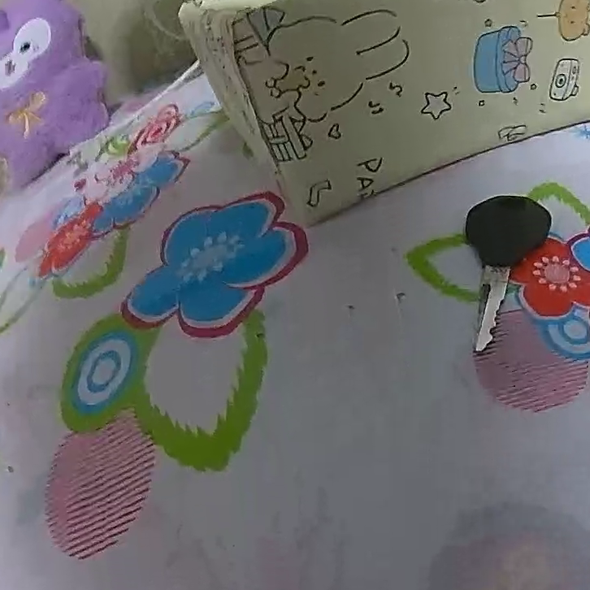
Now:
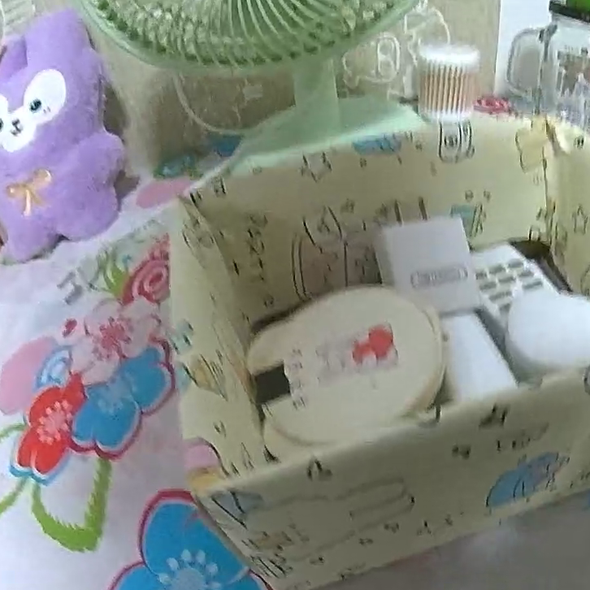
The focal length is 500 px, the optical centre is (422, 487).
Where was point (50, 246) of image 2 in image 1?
[49, 164]
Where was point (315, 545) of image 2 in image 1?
[330, 97]
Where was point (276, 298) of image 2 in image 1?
hidden
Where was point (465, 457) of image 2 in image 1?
[437, 0]
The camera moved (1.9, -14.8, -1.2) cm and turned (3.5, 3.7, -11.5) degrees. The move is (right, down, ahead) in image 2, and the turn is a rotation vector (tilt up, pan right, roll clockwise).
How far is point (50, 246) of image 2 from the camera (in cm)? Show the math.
In image 1: (49, 164)
Lens distortion: too large to triangulate
Depth by eye ≈ 31.3 cm
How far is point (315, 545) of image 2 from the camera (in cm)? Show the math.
In image 1: (330, 97)
Lens distortion: too large to triangulate
Depth by eye ≈ 14.9 cm
